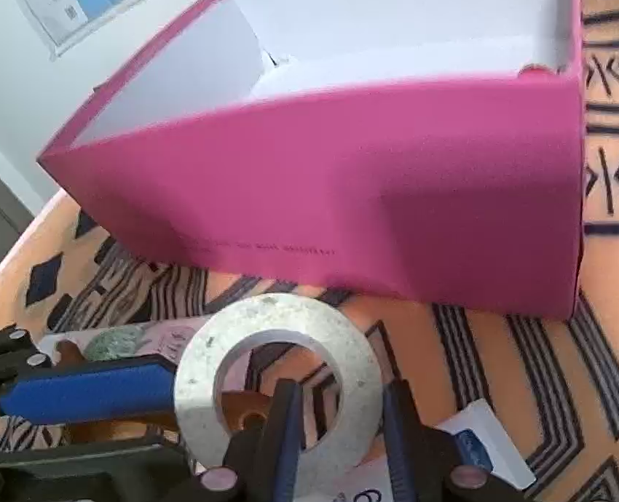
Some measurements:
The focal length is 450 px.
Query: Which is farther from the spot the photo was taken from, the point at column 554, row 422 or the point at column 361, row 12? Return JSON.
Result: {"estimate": "point at column 361, row 12"}
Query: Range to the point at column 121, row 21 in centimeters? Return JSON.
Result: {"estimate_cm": 52.1}
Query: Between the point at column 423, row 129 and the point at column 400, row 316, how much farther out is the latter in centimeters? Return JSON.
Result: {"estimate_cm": 7.5}
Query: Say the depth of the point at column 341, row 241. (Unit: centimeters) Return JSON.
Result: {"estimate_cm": 17.4}
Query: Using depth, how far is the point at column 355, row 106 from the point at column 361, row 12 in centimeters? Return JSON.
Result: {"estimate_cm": 26.7}
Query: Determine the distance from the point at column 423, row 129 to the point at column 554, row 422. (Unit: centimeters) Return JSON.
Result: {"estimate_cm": 10.6}
